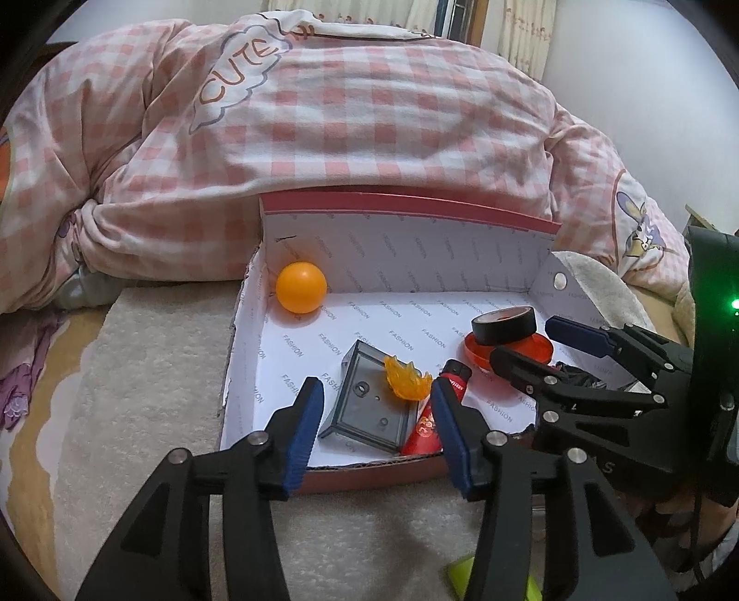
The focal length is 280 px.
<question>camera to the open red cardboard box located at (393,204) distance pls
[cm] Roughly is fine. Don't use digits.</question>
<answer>twenty centimetres</answer>
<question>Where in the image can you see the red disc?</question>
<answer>(481,354)</answer>
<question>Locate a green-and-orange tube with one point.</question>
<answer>not visible</answer>
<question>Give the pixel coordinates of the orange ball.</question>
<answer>(301,288)</answer>
